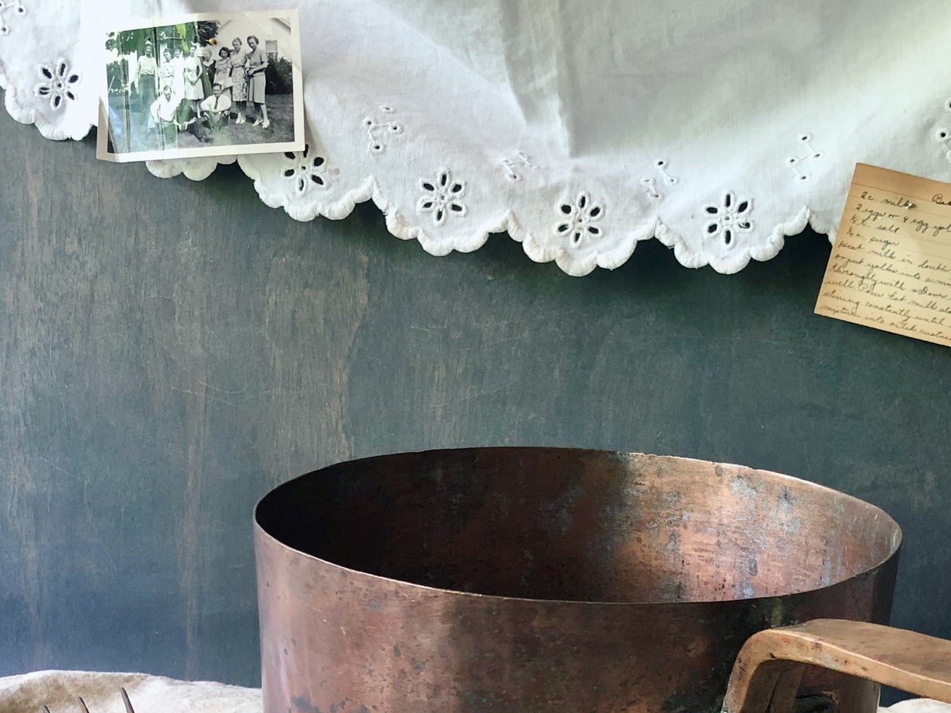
Operator: Longest visible extent of the vintage photo of group of people?
Robot: Around 10.2 centimeters
